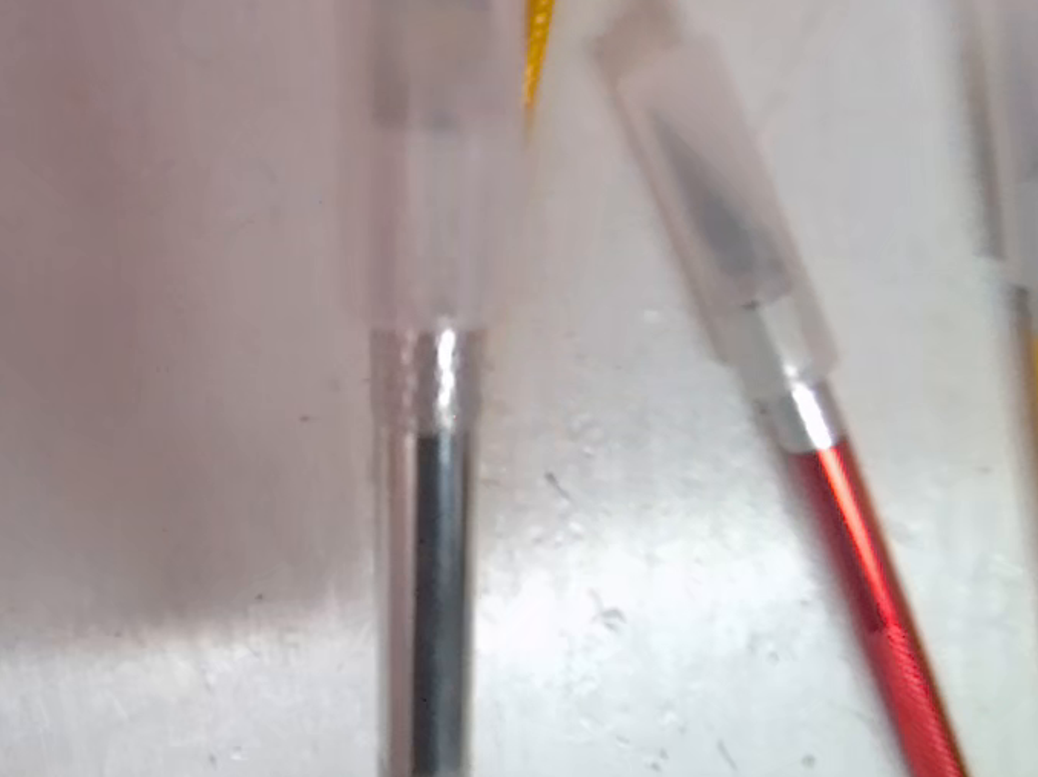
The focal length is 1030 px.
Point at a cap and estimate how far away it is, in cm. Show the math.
Position in the image: (699, 157)
Edges: (663, 212), (766, 171)
Size in pixels = √((766 − 663)² + (212 − 171)²) = 111 px
True size ≈ 1.3 cm
Depth = focal length × true size / size in pixels = 1030 × 1.3 / 111 = 12.1 cm
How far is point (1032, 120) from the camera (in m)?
0.124
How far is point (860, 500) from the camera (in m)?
0.131
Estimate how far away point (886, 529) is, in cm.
13.9
